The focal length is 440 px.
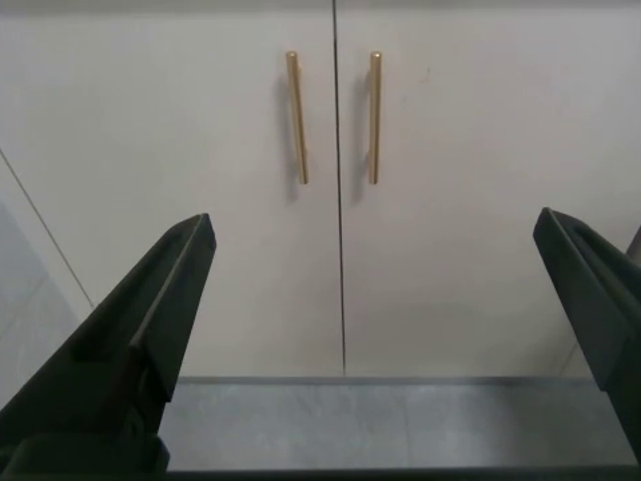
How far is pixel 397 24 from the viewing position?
38.4cm

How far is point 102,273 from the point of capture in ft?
1.988

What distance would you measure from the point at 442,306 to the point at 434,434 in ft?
0.962

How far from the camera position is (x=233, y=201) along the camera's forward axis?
0.518 metres

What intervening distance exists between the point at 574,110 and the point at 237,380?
0.734 metres

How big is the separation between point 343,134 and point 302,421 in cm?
57.6

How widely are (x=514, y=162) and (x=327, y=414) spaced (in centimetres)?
57.6

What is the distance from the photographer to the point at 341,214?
0.527m

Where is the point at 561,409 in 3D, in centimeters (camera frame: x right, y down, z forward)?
(46.1, 32.4, 79.9)

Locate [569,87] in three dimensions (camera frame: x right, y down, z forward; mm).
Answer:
(247, -152, 417)

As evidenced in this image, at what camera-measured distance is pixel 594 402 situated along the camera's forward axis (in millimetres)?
806

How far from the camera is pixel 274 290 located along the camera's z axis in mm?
619

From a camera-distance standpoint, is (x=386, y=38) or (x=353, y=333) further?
(x=353, y=333)

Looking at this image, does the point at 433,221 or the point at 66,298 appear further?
the point at 66,298

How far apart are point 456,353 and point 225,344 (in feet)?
1.262

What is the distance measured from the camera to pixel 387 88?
0.423 m

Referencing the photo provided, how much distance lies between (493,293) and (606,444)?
16.37 inches

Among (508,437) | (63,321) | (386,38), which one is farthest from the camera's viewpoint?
(508,437)

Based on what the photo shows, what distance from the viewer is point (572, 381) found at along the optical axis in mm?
832

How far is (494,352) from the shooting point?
2.382ft

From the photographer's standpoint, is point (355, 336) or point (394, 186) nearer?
point (394, 186)

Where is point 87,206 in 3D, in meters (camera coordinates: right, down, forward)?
(-0.279, -0.041, 0.533)

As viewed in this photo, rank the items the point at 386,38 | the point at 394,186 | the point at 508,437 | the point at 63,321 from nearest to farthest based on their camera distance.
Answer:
the point at 386,38 < the point at 394,186 < the point at 63,321 < the point at 508,437
